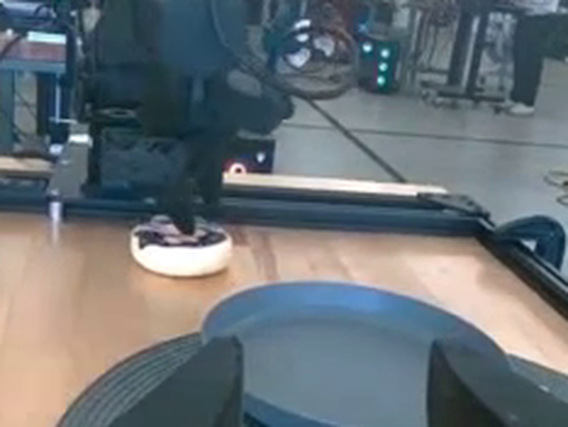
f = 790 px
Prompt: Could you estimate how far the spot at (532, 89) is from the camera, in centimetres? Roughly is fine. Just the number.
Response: 456

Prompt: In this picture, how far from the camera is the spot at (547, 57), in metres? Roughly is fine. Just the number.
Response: 4.52

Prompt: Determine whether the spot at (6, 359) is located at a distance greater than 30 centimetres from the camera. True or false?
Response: True.

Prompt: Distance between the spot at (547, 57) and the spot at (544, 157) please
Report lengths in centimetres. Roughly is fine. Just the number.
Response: 107

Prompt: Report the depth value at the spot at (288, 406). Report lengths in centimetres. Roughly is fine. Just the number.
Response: 44

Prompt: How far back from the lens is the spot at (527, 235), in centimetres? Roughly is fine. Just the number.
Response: 75

